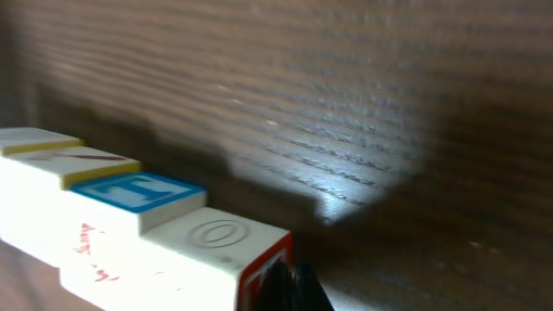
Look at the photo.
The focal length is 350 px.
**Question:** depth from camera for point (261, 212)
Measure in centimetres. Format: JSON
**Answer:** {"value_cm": 10.7}

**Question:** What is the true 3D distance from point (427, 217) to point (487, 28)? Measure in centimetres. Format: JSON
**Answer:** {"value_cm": 4.5}

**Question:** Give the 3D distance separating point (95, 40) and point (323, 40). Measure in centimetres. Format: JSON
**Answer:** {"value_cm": 8.9}

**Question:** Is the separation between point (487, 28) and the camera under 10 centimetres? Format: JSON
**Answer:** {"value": true}

